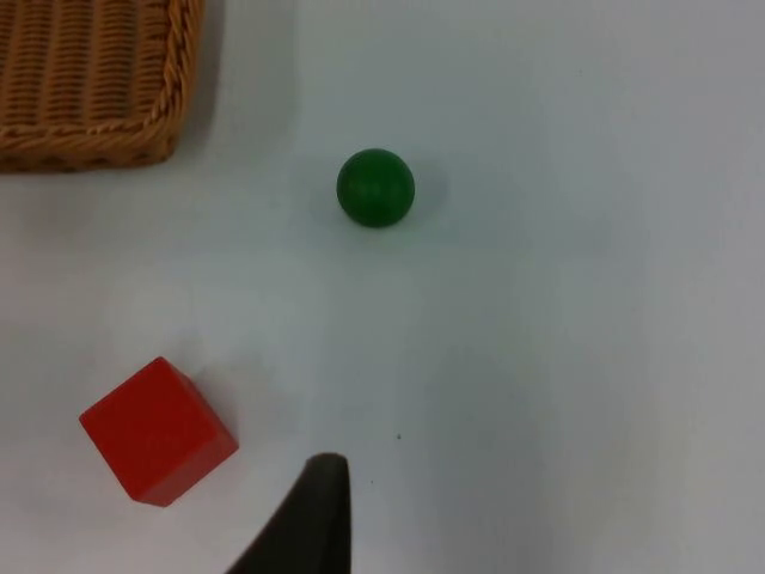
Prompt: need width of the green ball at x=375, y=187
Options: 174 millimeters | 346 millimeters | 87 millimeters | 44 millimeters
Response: 44 millimeters

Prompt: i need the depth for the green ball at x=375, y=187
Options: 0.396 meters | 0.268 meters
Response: 0.396 meters

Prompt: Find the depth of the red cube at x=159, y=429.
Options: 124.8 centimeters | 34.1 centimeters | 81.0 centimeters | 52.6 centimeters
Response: 34.1 centimeters

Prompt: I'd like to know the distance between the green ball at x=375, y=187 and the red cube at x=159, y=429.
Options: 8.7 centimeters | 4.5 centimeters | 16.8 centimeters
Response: 16.8 centimeters

